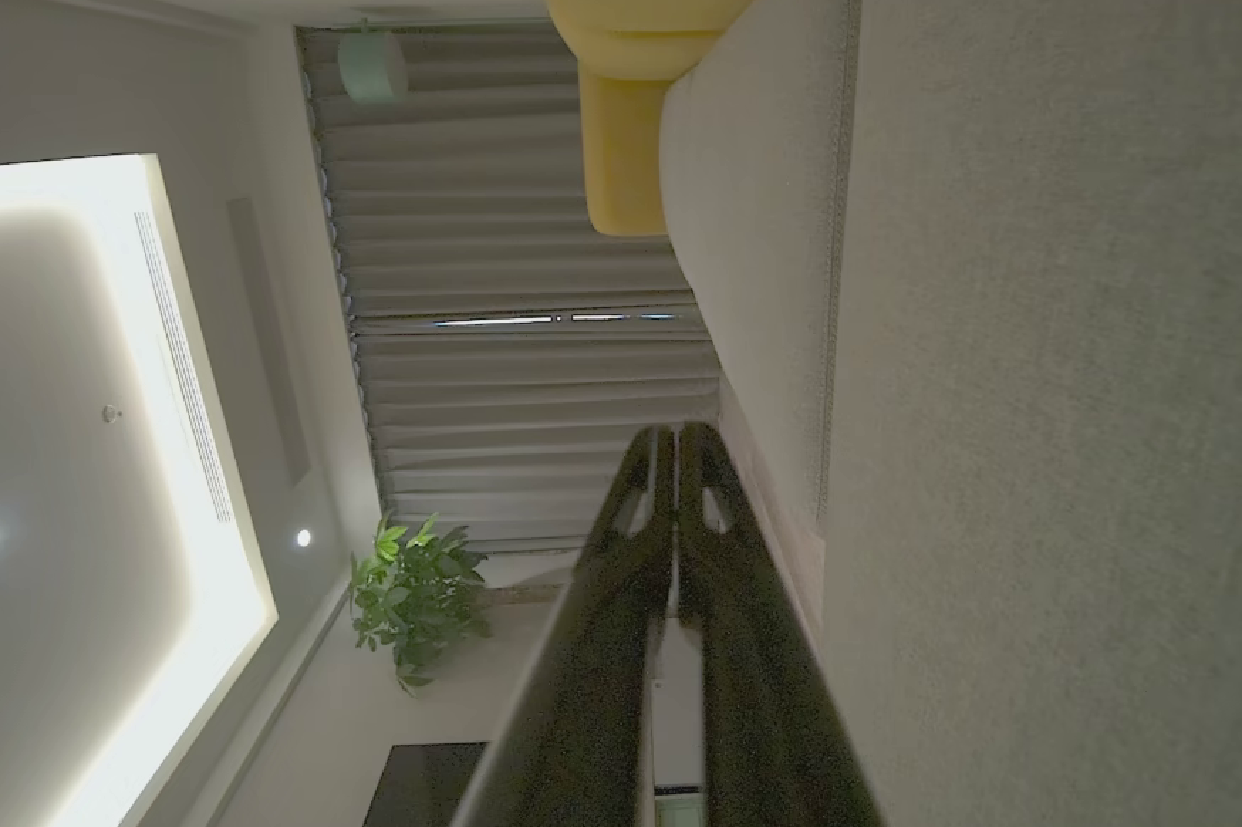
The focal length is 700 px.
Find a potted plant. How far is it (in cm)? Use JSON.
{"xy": [414, 596], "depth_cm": 331.2}
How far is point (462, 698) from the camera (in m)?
3.241
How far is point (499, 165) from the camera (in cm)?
352.8
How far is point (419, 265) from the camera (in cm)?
367.8
